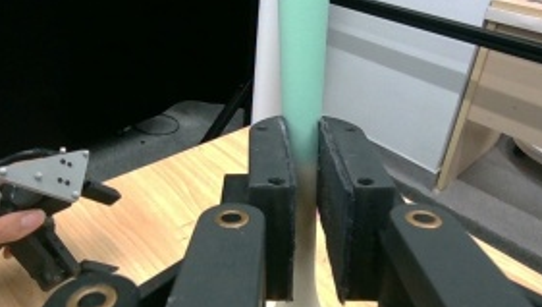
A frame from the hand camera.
the green handle at (303,18) z distance from camera: 0.085 m.
the green handle at (303,18)–point (406,170) distance: 1.770 m.
point (406,170) camera range: 1.762 m.
camera-to-point (20,184) distance: 0.338 m.
distance between point (473,251) and point (20,184): 0.361 m.
range to point (473,251): 0.063 m.
